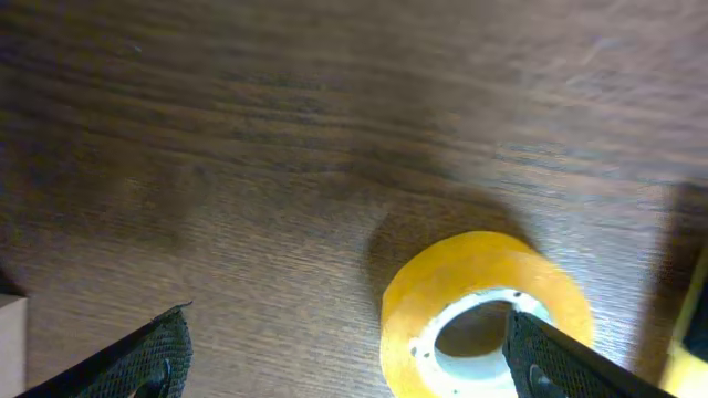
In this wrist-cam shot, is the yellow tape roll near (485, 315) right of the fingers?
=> yes
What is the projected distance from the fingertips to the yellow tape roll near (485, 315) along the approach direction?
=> Something like 18 mm.
